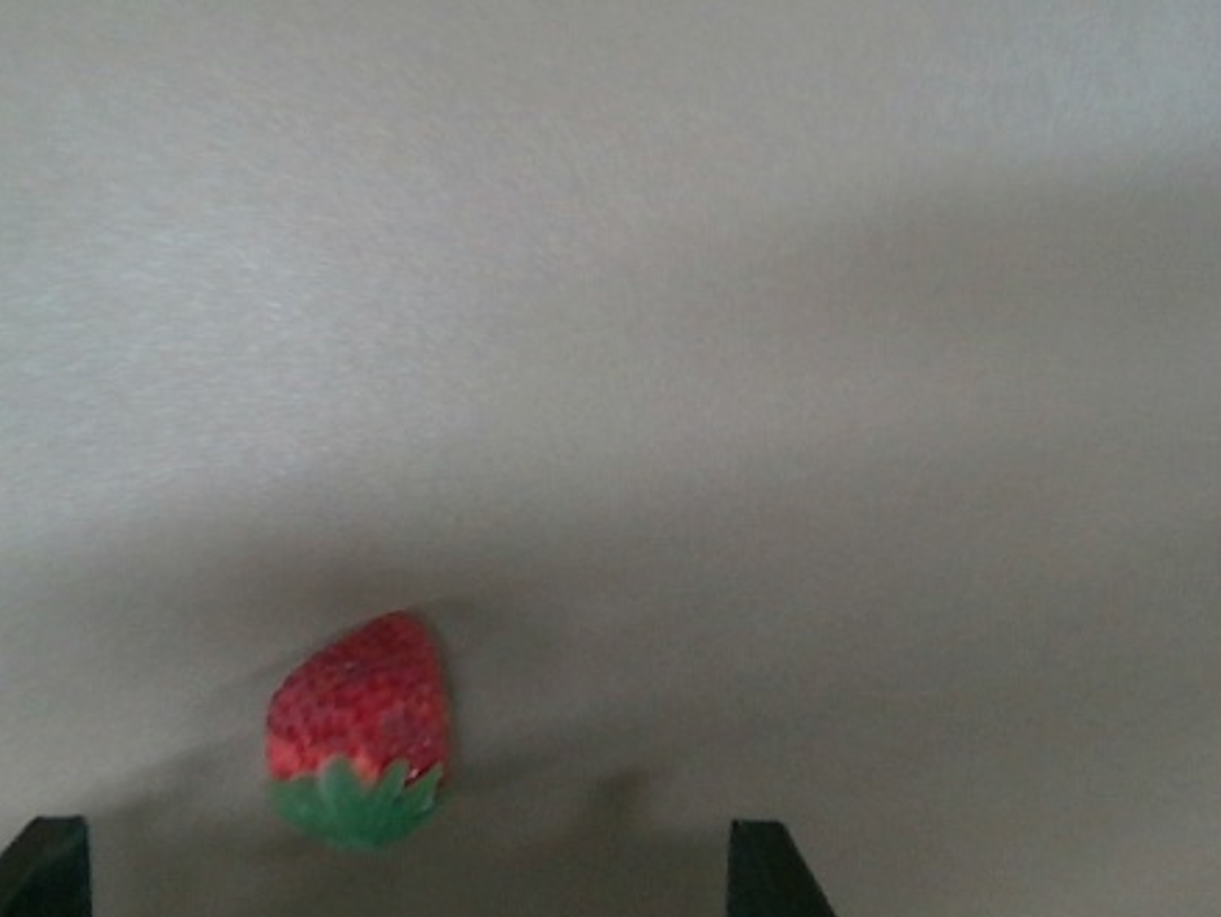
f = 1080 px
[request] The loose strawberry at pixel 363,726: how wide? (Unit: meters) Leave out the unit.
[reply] 0.031
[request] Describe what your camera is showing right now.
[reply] A red strawberry with a green leafy cap lies on a plain greyish surface, with the dark tips of your gripper showing at the bottom edge.
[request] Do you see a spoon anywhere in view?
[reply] No, there is no spoon in view.
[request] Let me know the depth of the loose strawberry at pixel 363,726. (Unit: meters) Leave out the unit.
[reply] 0.169
